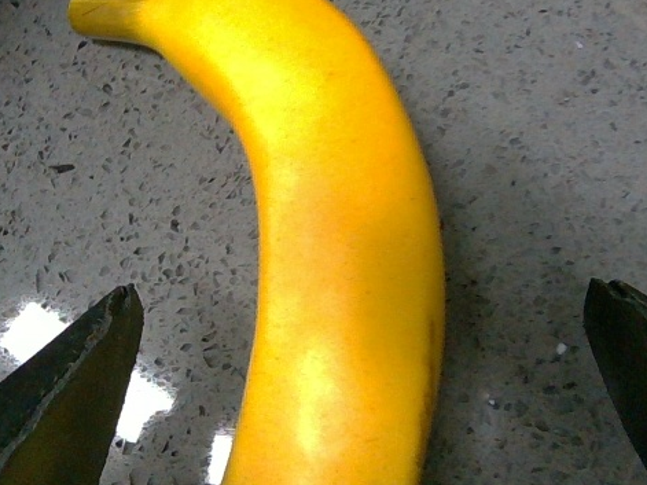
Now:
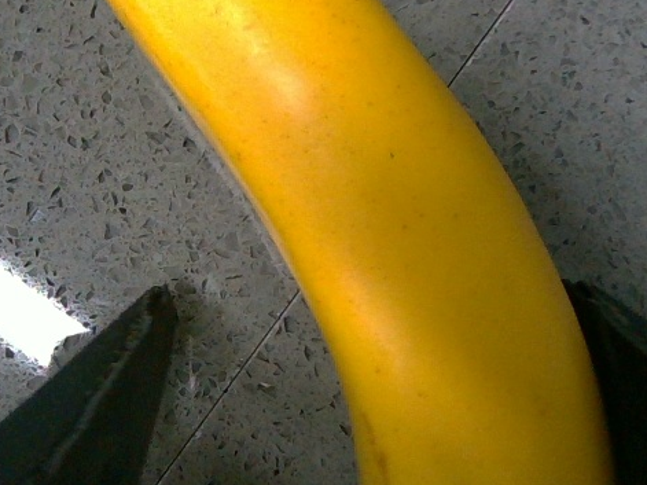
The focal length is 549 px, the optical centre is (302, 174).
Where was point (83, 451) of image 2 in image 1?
on the gripper
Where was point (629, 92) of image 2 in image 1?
out of view
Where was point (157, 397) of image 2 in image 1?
on the gripper
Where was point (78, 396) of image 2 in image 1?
on the gripper
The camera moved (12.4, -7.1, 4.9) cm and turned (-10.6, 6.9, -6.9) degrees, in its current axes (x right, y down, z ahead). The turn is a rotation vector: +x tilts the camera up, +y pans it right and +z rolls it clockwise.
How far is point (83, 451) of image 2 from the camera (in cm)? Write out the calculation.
In image 1: it moves with the camera, so can't triangulate
Depth by eye ≈ 6.6 cm
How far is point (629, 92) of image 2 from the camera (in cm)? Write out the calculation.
In image 1: out of view, so can't triangulate
Depth by eye ≈ 12.2 cm
